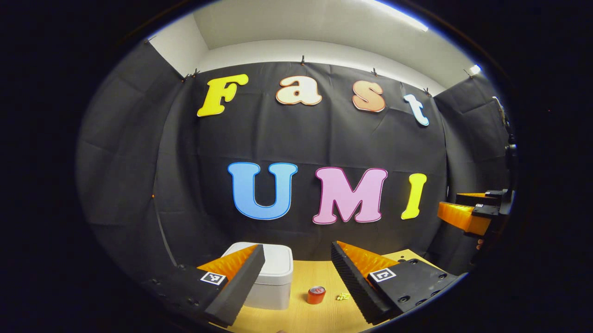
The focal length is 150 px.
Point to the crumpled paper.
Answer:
(343, 296)

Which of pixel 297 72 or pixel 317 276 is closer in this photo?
pixel 317 276

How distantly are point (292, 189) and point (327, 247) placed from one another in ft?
1.339

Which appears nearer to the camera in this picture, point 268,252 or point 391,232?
point 268,252

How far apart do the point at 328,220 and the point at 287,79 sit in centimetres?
86.2

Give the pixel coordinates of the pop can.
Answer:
(316,294)

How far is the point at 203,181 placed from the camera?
670mm

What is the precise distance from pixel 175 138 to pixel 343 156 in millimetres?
919

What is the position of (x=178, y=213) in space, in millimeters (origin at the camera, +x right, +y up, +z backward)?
(-666, -284, -595)

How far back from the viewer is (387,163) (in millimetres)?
646

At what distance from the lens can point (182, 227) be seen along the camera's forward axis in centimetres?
59.3

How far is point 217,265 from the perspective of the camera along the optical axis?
3.17 inches

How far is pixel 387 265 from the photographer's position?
7.1cm

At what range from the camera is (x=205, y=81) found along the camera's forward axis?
26.71 inches

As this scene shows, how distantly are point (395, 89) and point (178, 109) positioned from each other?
1.378m

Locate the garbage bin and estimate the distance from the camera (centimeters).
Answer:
(273,277), 27.1 centimeters

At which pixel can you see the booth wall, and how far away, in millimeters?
(305, 138), 659 millimeters

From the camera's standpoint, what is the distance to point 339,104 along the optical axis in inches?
26.07

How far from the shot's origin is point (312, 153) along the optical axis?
2.152ft

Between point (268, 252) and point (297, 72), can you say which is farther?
point (297, 72)

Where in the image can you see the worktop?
(305, 319)

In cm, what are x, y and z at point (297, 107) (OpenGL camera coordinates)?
(0.0, 34.6, -66.5)
